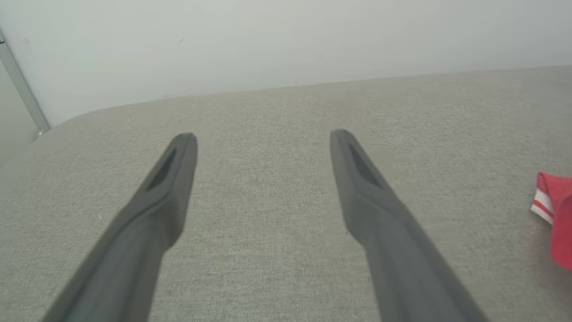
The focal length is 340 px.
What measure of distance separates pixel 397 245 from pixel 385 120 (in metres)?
0.318

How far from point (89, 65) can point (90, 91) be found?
6.1 centimetres

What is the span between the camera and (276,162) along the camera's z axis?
32.7 cm

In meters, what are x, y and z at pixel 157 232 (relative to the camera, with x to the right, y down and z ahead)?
(-0.029, 0.016, 0.079)

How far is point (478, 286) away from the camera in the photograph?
215 millimetres

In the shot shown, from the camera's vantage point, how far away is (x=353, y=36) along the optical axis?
2.000 ft

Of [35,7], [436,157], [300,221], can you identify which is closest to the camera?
[300,221]

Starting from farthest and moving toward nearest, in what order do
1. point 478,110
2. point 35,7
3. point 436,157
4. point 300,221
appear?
point 35,7, point 478,110, point 436,157, point 300,221

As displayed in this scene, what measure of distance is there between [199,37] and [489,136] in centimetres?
51.2

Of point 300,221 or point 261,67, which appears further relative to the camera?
point 261,67

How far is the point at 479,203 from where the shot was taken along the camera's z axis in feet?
0.858

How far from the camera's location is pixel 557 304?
7.93 inches

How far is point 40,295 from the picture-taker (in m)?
0.241

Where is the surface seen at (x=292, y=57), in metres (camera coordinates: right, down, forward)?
(0.013, -0.201, 0.636)

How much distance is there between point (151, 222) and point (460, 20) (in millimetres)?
675

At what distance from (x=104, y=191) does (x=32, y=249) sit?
72 mm

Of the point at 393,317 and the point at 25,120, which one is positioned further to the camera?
the point at 25,120

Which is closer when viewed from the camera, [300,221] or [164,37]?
[300,221]

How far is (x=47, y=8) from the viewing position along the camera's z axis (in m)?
0.587

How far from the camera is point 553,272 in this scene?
0.707 ft

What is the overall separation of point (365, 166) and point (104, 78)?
2.385 feet

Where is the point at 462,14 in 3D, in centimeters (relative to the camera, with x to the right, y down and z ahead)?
(32.2, -26.4, 58.1)

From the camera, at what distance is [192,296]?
229 millimetres
